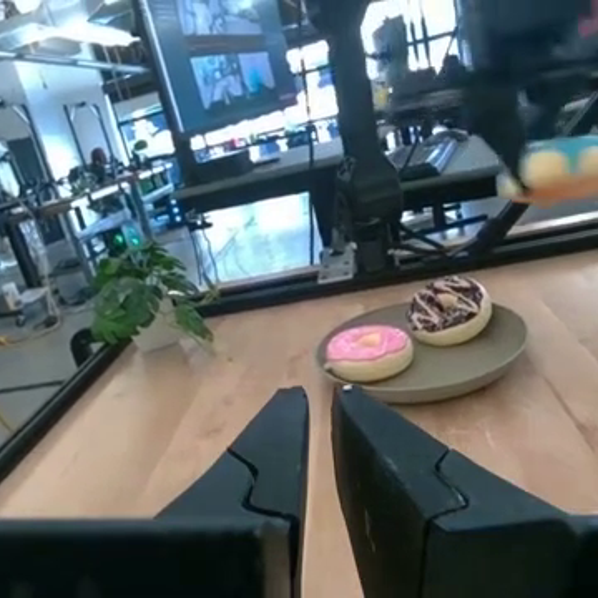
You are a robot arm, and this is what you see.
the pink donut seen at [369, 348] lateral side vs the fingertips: Right.
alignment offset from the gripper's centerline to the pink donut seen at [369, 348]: Right 8.8 cm and down 15.4 cm.
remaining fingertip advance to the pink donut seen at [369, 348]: 36.3 cm.
